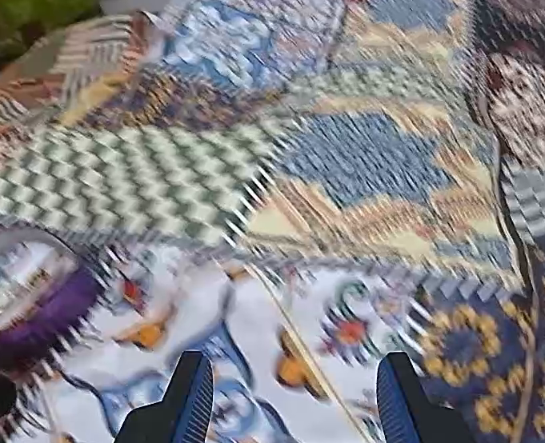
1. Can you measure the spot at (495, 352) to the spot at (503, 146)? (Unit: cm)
27 cm
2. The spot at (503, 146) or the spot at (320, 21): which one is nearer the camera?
the spot at (503, 146)
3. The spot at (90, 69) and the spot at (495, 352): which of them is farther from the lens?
the spot at (90, 69)
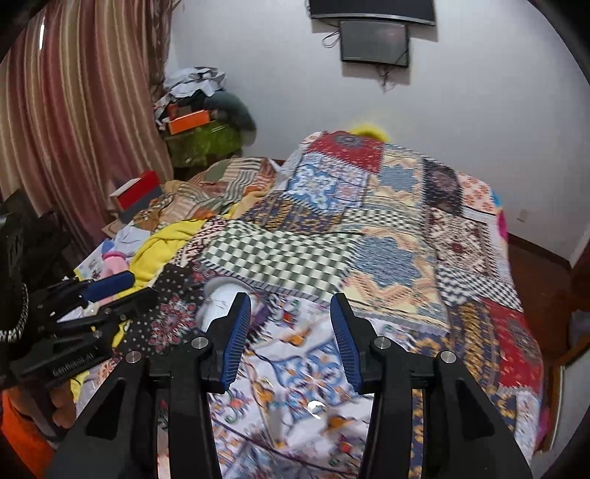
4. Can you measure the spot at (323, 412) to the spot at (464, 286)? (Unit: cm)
33 cm
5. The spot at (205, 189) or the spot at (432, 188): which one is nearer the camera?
the spot at (432, 188)
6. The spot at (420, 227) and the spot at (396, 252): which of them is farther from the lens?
the spot at (420, 227)
